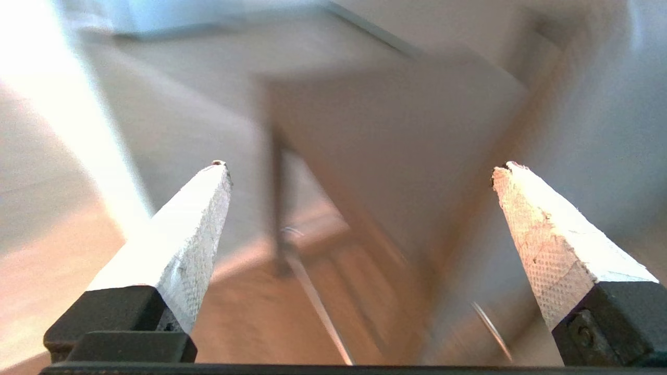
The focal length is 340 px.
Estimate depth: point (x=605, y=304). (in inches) The camera is 3.0 in from point (x=605, y=304).
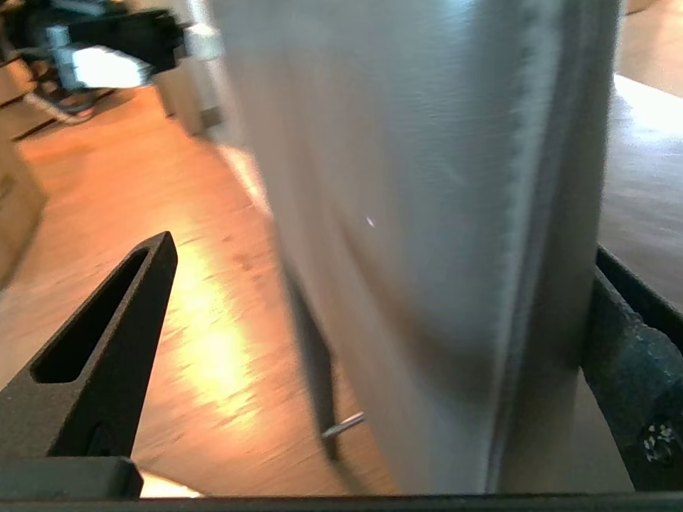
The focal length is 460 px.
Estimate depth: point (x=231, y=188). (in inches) The camera is 59.9 in from point (x=231, y=188).
